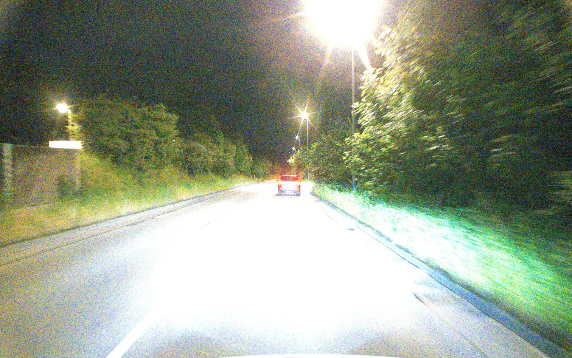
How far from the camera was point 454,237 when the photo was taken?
24.6 feet

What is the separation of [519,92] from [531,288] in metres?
2.80

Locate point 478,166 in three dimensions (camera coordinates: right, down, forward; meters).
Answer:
(3.24, -0.15, 8.32)

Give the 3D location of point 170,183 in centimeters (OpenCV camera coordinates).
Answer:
(-632, 38, 2532)

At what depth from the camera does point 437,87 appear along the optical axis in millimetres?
10103

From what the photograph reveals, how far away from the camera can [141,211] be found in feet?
58.5

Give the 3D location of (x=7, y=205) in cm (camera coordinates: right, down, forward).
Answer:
(-639, 64, 1084)

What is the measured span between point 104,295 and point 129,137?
59.3 feet

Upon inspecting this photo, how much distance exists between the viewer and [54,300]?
5.95 m

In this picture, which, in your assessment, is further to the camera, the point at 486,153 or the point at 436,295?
the point at 486,153

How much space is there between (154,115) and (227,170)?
93.3 ft

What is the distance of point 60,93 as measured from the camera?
166ft

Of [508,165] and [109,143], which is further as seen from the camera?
[109,143]

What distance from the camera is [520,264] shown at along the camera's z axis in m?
5.17

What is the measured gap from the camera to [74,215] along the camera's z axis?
13157 millimetres

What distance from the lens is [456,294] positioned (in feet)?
21.2

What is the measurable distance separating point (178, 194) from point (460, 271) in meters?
20.6

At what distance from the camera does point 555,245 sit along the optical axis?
6258 mm

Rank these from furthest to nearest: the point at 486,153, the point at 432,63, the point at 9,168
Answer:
the point at 9,168 → the point at 432,63 → the point at 486,153

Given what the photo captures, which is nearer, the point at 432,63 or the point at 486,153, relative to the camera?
the point at 486,153

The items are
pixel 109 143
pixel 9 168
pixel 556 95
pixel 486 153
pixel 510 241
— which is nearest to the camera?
pixel 510 241

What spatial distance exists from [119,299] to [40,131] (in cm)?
4677

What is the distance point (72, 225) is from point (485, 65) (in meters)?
10.3
